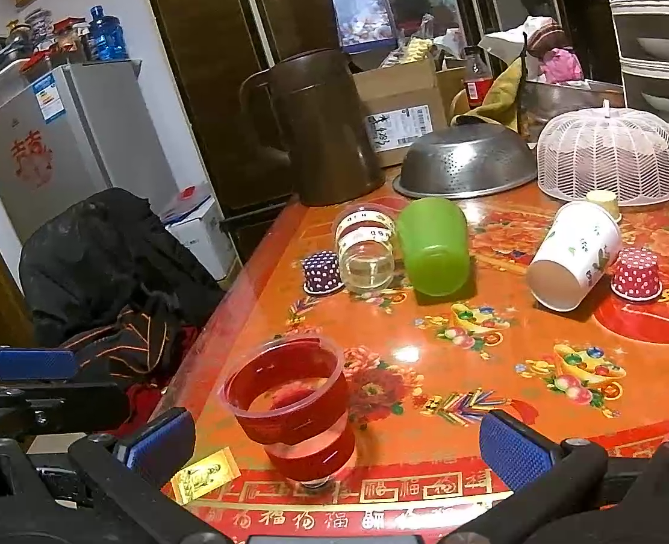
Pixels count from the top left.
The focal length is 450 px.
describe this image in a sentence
A gripper with blue pads reaches over a shiny orange-red patterned table holding several cups, a brown pitcher, an upturned metal bowl and a white mesh cover, with a fridge in the background.
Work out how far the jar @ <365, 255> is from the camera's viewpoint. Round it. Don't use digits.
Seventeen inches.
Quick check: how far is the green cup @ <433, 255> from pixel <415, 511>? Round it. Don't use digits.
Eight inches.
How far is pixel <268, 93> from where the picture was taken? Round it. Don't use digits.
Twenty-seven inches.
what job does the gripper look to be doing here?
It looks like it's about to pick up or move one of the cups on the table.
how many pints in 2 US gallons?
16 pints
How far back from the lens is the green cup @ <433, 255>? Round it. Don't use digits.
Fifteen inches.
